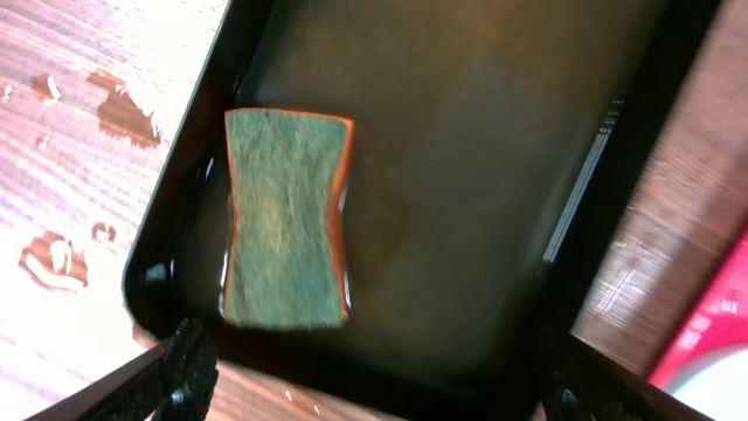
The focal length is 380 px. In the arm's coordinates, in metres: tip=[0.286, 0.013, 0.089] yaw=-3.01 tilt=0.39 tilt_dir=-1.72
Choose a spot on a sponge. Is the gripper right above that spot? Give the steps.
Sponge: pixel (289, 146)
Where the gripper would land: (351, 264)
Error right in the image ≈ -0.026 m
Error up in the image ≈ 0.055 m
Image right, in the arm's axes = (cos(yaw), sin(yaw)) = (cos(-3.01), sin(-3.01)) = (-0.991, -0.131)
Image up, in the arm's axes = (-sin(yaw), cos(yaw)) = (0.131, -0.991)
Move = error right × image right + error up × image up = -0.026 × (-0.991, -0.131) + 0.055 × (0.131, -0.991) = (0.033, -0.051) m
New position = tip + move = (0.286, 0.013) + (0.033, -0.051) = (0.319, -0.038) m
Length of the move = √(0.033² + (-0.051)²) = 0.061 m
Lined up (within 0.02 m)? 0.061 ≥ 0.02, so no
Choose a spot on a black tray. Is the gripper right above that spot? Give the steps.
Black tray: pixel (473, 85)
Where the gripper would land: (351, 264)
Error right in the image ≈ 0.060 m
Error up in the image ≈ 0.089 m
Image right, in the arm's axes = (cos(yaw), sin(yaw)) = (cos(-3.01), sin(-3.01)) = (-0.991, -0.131)
Image up, in the arm's axes = (-sin(yaw), cos(yaw)) = (0.131, -0.991)
Move = error right × image right + error up × image up = 0.060 × (-0.991, -0.131) + 0.089 × (0.131, -0.991) = (-0.048, -0.096) m
New position = tip + move = (0.286, 0.013) + (-0.048, -0.096) = (0.238, -0.083) m
Length of the move = √((-0.048)² + (-0.096)²) = 0.107 m
Lined up (within 0.02 m)? 0.107 ≥ 0.02, so no
